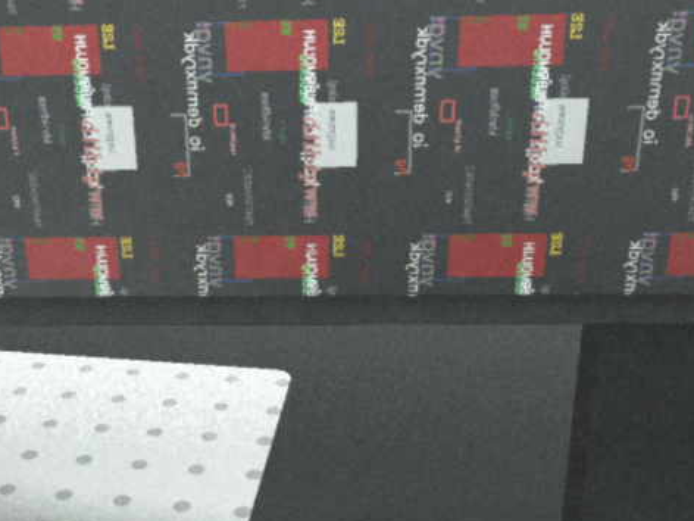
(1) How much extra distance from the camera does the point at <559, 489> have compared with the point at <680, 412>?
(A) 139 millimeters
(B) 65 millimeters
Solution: A
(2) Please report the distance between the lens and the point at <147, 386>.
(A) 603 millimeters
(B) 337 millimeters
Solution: A
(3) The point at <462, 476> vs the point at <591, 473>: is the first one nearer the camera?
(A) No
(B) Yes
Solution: A
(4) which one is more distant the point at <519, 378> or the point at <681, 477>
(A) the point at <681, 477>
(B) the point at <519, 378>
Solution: B
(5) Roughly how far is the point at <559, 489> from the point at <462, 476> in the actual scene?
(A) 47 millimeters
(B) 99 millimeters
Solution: A
